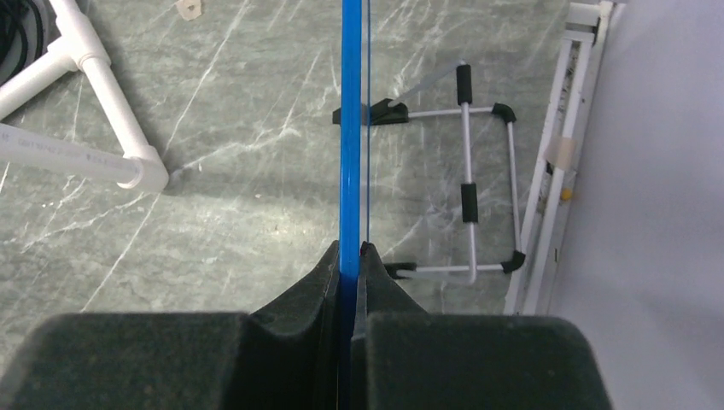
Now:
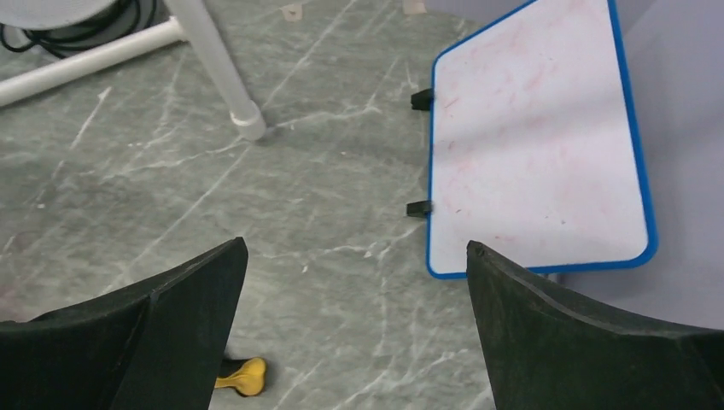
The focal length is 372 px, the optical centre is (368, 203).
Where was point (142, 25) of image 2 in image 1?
[31, 57]
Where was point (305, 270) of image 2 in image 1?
hidden
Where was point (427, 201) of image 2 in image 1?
hidden
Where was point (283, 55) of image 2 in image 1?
[184, 70]
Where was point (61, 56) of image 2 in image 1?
out of view
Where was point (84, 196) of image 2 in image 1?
[10, 266]
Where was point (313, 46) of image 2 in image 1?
[218, 51]
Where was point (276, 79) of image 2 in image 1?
[179, 104]
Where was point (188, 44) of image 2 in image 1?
[82, 74]
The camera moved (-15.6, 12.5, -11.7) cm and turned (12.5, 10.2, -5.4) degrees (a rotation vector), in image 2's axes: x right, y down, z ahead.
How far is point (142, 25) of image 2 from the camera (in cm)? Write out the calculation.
Same point in image 1: (31, 57)
Lens distortion: small
Corrected for the turn = (31, 57) rotated by (-12.5, -10.2, 5.4) degrees = (-64, 89)
Parallax in x = -64 - 142 = -206 px
Pixels from centre = -64 - 368 = -432 px
Depth = (focal length * move right - pixels from centre * move ahead) / parallax = (372 * (-15.6) - (-432) * (-11.7)) / (-206) = (-5803.2 - 5054.4) / (-206) = -10857.6 / (-206) = 52.7 cm
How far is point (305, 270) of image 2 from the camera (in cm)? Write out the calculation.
Same point in image 1: hidden, so can't triangulate
Depth by eye ≈ 42.7 cm
